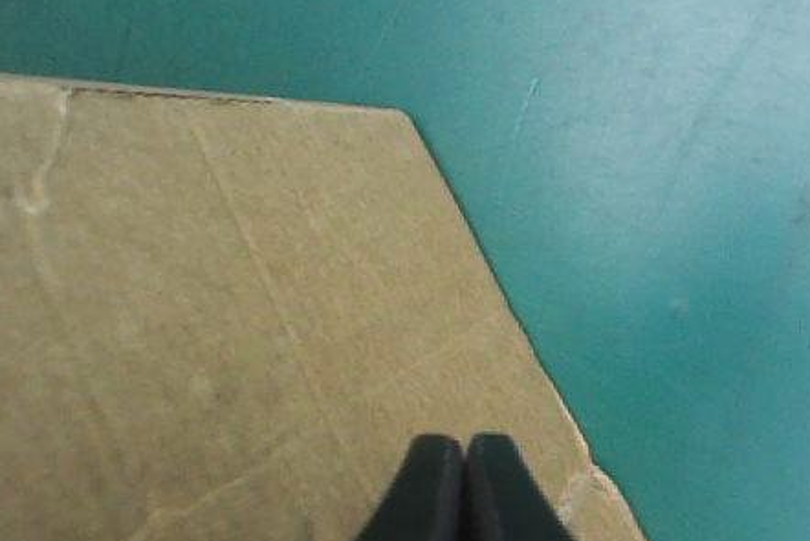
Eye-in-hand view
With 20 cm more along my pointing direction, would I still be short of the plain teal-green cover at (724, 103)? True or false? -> False
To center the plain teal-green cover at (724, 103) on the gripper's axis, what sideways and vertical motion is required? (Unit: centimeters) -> Move 6.4 cm to the right and 3.2 cm up.
